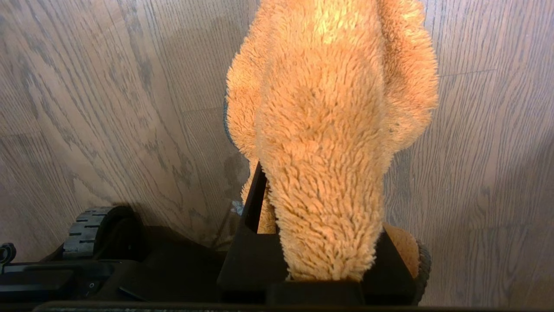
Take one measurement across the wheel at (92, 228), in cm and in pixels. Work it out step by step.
Physical size ~ 6.4 cm
Edge pixels: (79, 215), (105, 241)
Size in pixels = sqrt((105 - 79)**2 + (241 - 215)**2) = 37 px
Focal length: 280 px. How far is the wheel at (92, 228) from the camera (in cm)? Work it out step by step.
Depth = focal length * physical size / size in pixels = 280 * 6.4 / 37 = 48.4 cm
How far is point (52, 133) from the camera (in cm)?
48.4
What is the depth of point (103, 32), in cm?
41.4
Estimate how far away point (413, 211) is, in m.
0.539
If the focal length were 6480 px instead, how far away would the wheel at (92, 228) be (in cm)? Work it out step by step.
Depth = focal length * physical size / size in pixels = 6480 * 6.4 / 37 = 1120.9 cm
